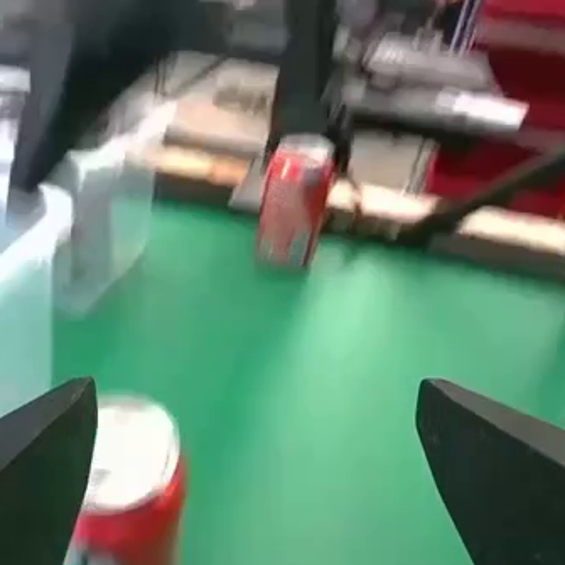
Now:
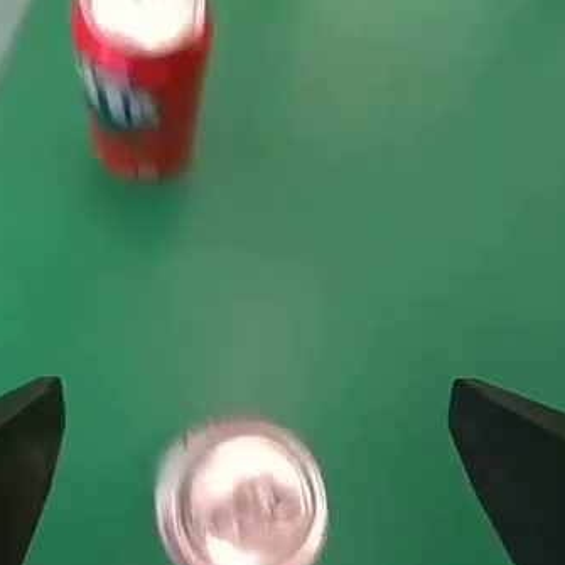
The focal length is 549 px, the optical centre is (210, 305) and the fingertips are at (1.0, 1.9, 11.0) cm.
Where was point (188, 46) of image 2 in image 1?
[155, 500]
